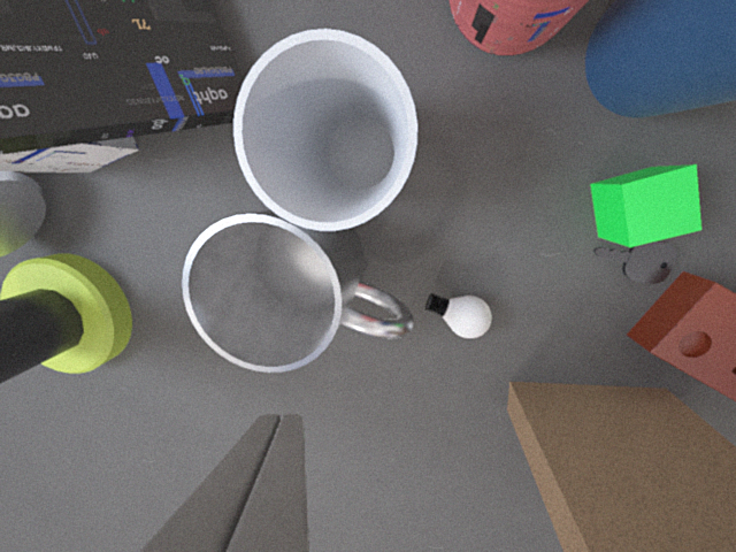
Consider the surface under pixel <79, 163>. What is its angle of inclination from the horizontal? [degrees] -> 90°
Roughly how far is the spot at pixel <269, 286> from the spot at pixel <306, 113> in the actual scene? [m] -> 0.119 m
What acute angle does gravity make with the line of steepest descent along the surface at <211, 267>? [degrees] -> 0°
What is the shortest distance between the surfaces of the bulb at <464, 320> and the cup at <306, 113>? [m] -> 0.070 m
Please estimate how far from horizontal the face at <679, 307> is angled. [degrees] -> 90°
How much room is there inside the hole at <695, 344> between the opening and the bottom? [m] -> 0.005 m
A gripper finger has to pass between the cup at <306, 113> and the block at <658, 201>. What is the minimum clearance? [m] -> 0.107 m
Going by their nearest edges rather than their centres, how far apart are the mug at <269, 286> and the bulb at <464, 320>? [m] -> 0.015 m
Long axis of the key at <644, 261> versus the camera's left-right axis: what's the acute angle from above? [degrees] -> 11°
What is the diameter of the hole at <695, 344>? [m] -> 0.016 m
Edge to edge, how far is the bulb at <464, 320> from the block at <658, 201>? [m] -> 0.075 m
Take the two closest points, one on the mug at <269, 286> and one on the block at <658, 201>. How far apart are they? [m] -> 0.116 m
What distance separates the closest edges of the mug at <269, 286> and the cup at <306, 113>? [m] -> 0.007 m
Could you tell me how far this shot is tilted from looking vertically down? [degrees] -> 17°
